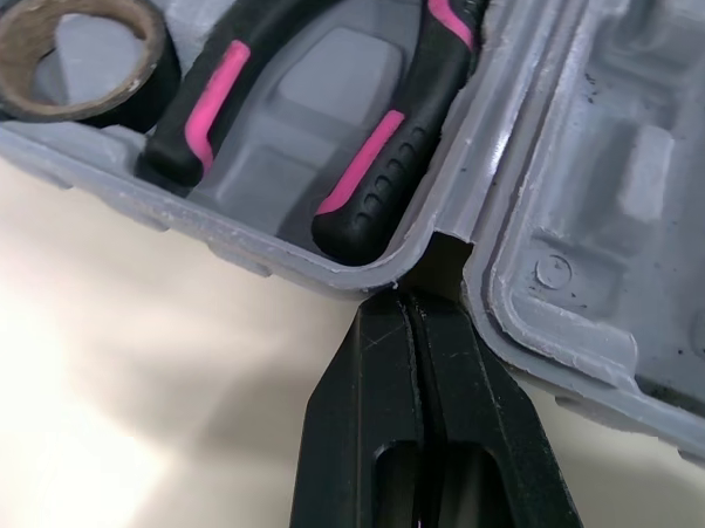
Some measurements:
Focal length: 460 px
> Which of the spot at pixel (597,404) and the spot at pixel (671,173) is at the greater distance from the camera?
spot at pixel (671,173)
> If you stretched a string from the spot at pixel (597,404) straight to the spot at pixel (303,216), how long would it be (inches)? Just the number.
2.6
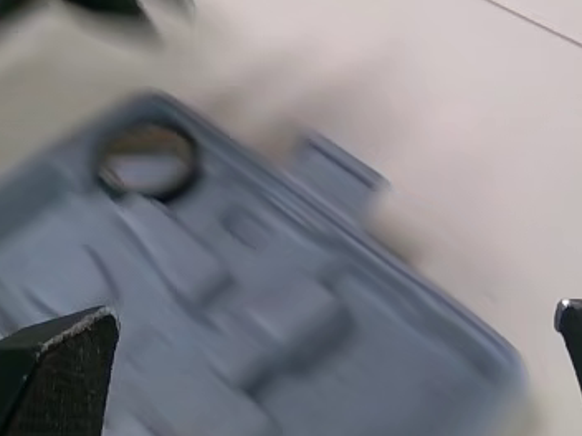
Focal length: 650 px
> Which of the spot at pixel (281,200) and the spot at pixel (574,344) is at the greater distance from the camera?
spot at pixel (281,200)
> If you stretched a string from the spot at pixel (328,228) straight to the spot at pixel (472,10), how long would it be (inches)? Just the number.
7.2
